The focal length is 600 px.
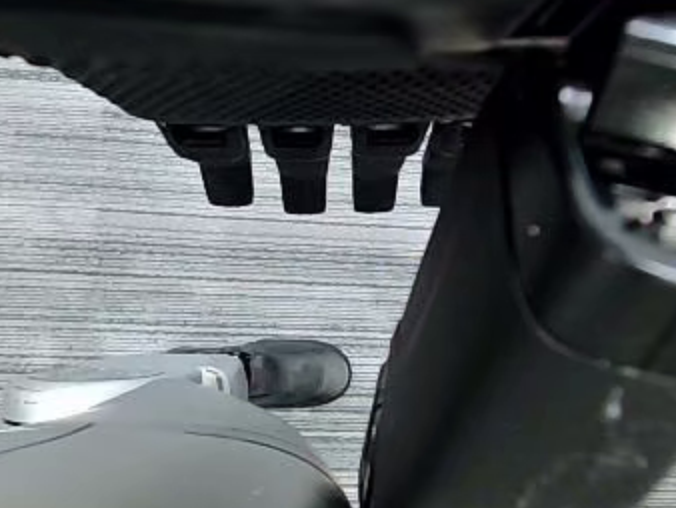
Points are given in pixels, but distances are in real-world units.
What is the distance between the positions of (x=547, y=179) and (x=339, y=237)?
0.582 m

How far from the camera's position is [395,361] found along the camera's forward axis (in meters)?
0.077

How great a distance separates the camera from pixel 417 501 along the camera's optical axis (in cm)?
7.3

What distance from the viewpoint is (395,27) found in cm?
5.5

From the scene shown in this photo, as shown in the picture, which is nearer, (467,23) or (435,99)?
(467,23)

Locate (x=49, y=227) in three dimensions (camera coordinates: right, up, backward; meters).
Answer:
(-0.287, 0.026, -0.608)

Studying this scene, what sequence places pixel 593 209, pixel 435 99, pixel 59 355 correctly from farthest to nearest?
pixel 59 355 → pixel 435 99 → pixel 593 209

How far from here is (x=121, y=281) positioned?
1.987 feet

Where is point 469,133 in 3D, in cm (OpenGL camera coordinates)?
(1.3, 1.2, -6.2)

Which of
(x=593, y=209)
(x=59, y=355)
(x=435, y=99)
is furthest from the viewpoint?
(x=59, y=355)

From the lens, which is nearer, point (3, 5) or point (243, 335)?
point (3, 5)

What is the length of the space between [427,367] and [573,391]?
17 millimetres

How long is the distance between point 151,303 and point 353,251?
0.689ft

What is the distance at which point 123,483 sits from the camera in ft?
0.319

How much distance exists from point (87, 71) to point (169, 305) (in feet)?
1.830

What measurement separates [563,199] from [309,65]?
32 mm

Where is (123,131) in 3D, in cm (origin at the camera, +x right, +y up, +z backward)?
(-21.9, 12.4, -62.7)

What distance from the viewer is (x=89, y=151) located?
0.622 meters

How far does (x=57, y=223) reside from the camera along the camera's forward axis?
60.9 centimetres

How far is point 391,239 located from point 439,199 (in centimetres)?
50.9

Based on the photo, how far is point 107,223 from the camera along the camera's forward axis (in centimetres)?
61.3

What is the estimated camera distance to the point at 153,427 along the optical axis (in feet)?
0.439
